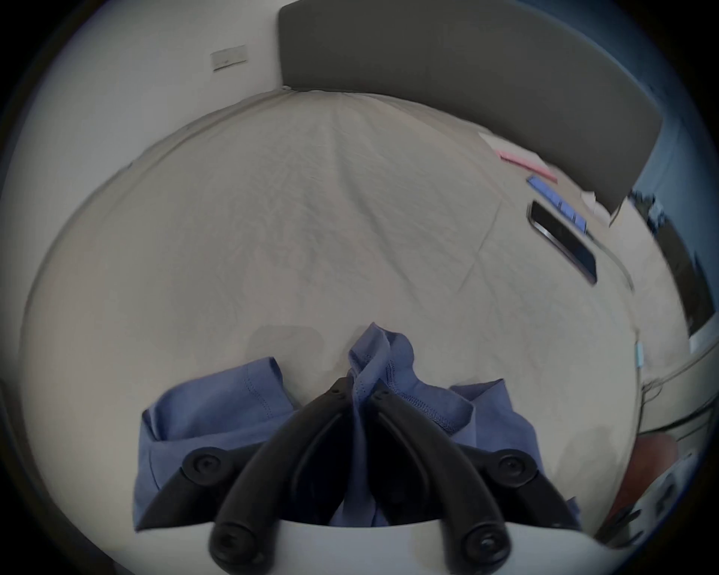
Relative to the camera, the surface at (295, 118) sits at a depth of 363mm.
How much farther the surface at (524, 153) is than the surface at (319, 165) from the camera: 148mm.
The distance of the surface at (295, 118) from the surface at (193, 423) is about 541mm.
